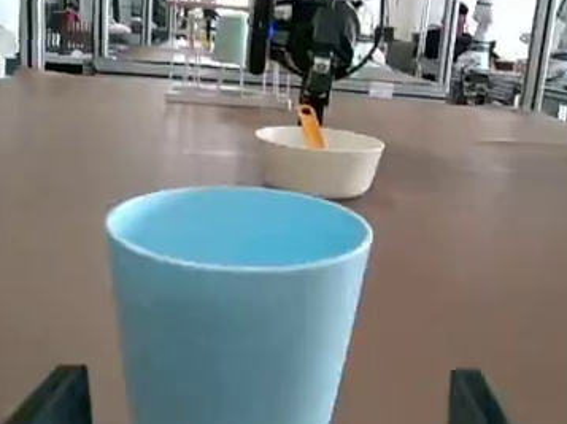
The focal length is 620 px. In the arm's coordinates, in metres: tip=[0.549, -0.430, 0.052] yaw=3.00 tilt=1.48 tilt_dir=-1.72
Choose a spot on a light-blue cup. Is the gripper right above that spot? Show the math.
Light-blue cup: at (237, 281)
Where the gripper would land: (273, 375)
Error right in the image ≈ -0.010 m
Error up in the image ≈ -0.002 m
Image right, in the arm's axes = (cos(yaw), sin(yaw)) = (cos(3.00), sin(3.00)) = (-0.990, 0.141)
Image up, in the arm's axes = (-sin(yaw), cos(yaw)) = (-0.141, -0.990)
Move = error right × image right + error up × image up = -0.010 × (-0.990, 0.141) + (-0.002) × (-0.141, -0.990) = (0.010, 0.001) m
Target = tip + move = (0.549, -0.430) + (0.010, 0.001) = (0.559, -0.429) m
Distance to move = √(0.010² + 0.001²) = 0.010 m
Lined up (within 0.02 m)? 0.010 < 0.02, so yes
